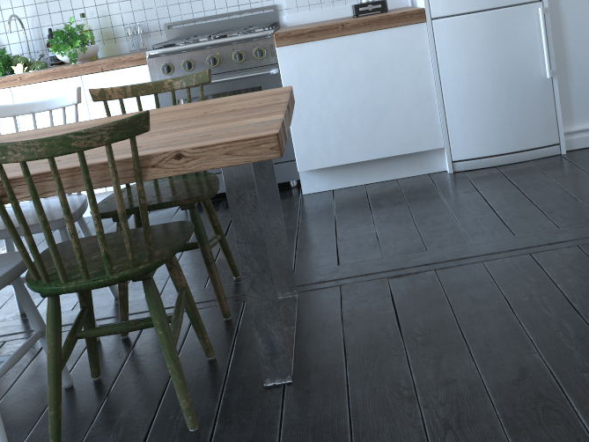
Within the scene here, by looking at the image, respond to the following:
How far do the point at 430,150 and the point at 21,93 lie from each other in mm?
2279

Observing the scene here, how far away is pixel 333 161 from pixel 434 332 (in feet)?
6.09

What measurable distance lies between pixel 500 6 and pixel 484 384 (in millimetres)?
2381

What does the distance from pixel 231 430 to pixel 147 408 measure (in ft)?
1.02

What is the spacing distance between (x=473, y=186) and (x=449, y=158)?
0.33m

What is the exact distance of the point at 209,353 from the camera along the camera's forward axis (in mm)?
2437

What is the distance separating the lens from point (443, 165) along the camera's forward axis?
13.5ft

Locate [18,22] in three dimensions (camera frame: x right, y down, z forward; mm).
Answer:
(-1688, -1216, 4731)

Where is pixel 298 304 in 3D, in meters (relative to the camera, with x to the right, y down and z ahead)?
(0.02, 0.28, 2.74)

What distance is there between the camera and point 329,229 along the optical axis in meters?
3.50

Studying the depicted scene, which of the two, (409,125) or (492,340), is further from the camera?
(409,125)

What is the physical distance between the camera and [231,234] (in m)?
3.71

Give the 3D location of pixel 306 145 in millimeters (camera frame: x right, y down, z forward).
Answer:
(65, -394, 4042)

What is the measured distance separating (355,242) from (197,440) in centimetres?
141

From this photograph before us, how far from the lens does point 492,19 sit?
150 inches

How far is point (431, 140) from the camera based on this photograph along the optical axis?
4016 millimetres

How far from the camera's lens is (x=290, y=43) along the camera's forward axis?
389cm

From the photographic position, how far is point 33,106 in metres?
3.02

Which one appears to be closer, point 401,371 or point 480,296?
point 401,371

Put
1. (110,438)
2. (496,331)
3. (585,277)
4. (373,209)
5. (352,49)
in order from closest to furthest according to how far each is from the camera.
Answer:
(110,438) < (496,331) < (585,277) < (373,209) < (352,49)

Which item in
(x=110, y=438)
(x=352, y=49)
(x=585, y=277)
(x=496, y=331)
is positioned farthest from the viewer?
(x=352, y=49)

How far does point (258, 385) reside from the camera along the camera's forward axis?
2.24 m

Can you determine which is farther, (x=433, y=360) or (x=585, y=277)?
(x=585, y=277)
